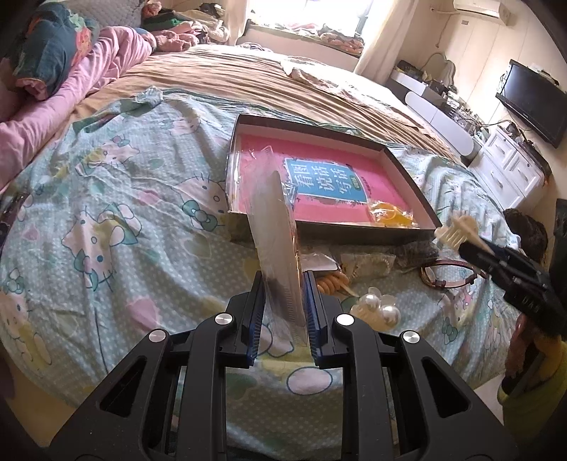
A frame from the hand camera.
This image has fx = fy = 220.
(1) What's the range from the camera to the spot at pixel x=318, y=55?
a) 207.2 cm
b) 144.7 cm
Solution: a
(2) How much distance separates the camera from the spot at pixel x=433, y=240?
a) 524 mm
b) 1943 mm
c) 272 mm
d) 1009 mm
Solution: c
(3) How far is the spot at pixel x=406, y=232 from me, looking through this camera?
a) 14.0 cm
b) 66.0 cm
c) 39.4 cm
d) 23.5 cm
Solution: d
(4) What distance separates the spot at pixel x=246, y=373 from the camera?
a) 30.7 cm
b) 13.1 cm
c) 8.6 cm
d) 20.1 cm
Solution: b
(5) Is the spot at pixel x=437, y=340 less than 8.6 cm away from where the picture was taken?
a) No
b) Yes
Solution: a
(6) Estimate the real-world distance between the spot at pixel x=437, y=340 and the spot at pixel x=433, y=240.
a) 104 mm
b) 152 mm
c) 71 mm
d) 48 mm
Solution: b
